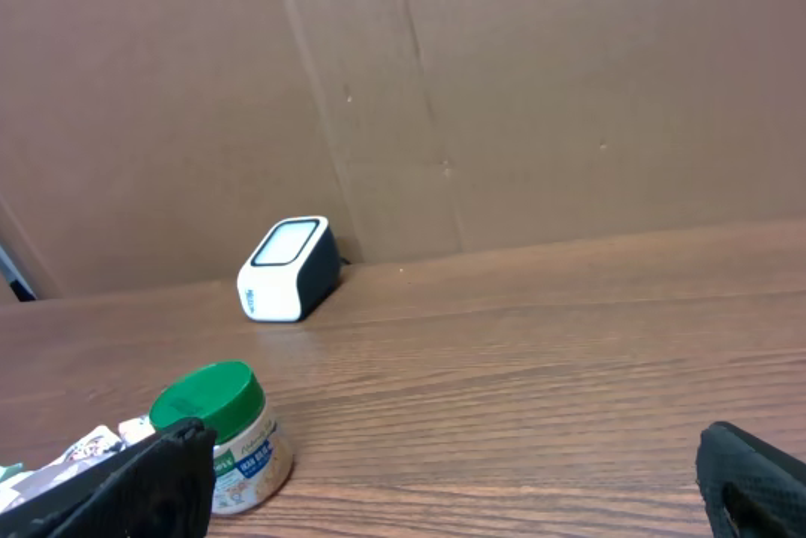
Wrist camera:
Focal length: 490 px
Vertical gripper aim correction toward the label near column 251, row 458 (wrist cam)	down
L/R of the jar near column 218, row 395 w.r.t. gripper	left
forward distance from the gripper tips along the approach axis to the jar near column 218, row 395	7.0 inches
the label near column 251, row 458 left or right of hand	left
forward reach from the gripper tips to the label near column 251, row 458	6.5 inches
